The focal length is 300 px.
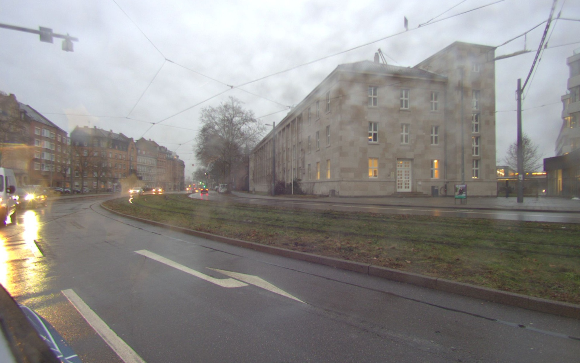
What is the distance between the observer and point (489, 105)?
3171cm

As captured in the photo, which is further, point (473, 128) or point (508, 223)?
point (473, 128)

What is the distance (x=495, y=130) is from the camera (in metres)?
31.7

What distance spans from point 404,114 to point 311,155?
11525 millimetres

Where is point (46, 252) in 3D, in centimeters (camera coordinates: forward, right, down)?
(697, -552, 161)

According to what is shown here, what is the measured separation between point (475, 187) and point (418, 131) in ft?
26.5

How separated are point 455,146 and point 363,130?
32.1ft

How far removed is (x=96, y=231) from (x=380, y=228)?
9472 millimetres

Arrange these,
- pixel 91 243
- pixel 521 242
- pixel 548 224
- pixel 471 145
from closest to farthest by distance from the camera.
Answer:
pixel 521 242 < pixel 91 243 < pixel 548 224 < pixel 471 145

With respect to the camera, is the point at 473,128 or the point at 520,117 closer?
the point at 520,117

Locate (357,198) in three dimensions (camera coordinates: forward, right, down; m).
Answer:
(29.28, 7.00, 1.67)

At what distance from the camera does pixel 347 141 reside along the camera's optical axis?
96.0ft

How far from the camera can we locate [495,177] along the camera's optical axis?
104ft

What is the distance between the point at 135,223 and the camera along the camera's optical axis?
1222 cm

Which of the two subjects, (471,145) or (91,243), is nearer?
(91,243)

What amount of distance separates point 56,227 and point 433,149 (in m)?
32.0

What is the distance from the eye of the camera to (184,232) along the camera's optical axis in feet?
30.5

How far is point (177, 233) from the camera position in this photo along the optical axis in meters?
9.62

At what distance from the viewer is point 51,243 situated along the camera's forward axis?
8062 millimetres

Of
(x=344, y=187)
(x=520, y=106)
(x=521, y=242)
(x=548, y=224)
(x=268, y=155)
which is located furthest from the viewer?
(x=268, y=155)

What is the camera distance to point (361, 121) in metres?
29.7

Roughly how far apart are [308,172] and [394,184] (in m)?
11.8

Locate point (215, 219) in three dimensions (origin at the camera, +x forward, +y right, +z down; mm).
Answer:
(12677, -2935, 1589)
